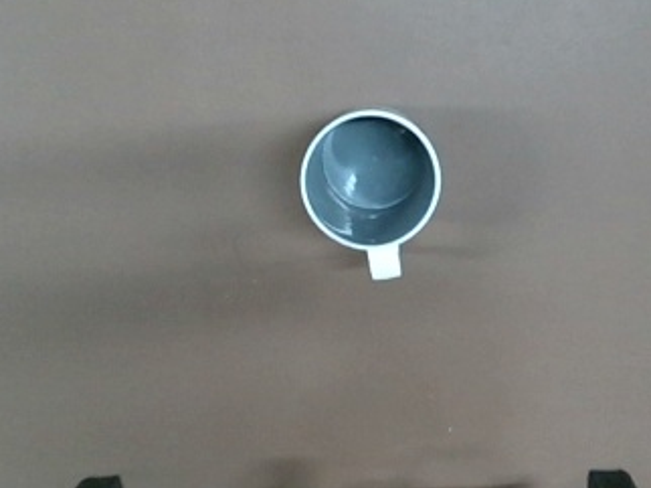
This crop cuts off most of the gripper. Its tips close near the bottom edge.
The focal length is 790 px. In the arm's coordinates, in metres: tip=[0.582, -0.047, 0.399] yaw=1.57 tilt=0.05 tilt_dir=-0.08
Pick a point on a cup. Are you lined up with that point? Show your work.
Cup: pixel (370, 169)
Where the gripper would land: (390, 195)
Gap right in the picture ≈ -0.013 m
Gap up in the picture ≈ 0.019 m
Picture right, in the arm's axes = (cos(yaw), sin(yaw)) = (cos(1.57), sin(1.57)) = (0.001, 1.000)
Picture up, in the arm's axes = (-sin(yaw), cos(yaw)) = (-1.000, 0.001)
Move = gap right × picture right + gap up × picture up = -0.013 × (0.001, 1.000) + 0.019 × (-1.000, 0.001) = (-0.019, -0.013) m
Goal = tip + move = (0.582, -0.047) + (-0.019, -0.013) = (0.563, -0.060) m
Length of the move = √((-0.019)² + (-0.013)²) = 0.023 m
Lined up (within 0.02 m)? 0.023 ≥ 0.02, so no
